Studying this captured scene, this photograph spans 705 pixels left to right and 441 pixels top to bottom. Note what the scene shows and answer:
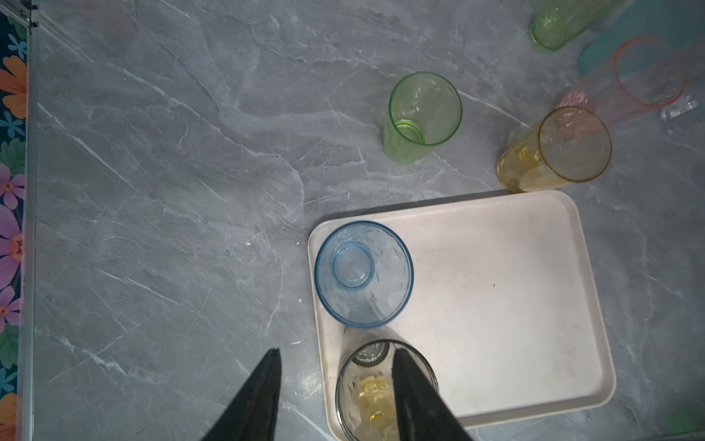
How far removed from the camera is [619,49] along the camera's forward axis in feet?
0.96

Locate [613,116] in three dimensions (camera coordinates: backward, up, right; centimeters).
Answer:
(-31.2, 12.5, 34.6)

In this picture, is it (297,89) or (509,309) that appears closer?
(509,309)

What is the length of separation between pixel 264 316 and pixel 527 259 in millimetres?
375

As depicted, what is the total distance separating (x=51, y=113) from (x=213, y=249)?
1.050ft

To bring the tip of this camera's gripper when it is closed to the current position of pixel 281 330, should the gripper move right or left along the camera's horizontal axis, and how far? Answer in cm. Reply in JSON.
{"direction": "left", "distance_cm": 7.7}

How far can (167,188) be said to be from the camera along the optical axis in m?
0.36

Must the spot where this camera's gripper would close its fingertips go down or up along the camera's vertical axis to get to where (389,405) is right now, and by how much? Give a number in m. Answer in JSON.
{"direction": "down", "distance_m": 0.132}

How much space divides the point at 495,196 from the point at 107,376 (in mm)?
588

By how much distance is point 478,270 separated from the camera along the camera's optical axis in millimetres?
346

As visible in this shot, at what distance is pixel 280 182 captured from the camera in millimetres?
363

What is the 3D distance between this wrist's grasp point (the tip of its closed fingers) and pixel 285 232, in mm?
274

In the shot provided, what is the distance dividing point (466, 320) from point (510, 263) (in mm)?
98

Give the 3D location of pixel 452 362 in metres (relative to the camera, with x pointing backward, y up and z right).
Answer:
(-0.332, -0.176, 0.154)

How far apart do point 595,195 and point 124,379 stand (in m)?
0.70

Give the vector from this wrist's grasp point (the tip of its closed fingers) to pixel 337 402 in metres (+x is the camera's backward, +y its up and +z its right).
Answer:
(-0.104, -0.083, 0.000)

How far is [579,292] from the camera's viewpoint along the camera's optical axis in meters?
0.34

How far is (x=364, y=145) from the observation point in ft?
1.22

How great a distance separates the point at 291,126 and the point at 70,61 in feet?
1.17

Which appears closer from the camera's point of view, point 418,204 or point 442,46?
point 418,204

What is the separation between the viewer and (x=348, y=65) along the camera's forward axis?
385 mm

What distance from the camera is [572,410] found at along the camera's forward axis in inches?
12.48

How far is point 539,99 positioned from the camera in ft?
1.25

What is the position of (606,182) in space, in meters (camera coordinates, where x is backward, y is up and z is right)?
(-0.365, 0.055, 0.397)

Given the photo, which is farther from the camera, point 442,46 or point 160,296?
point 442,46
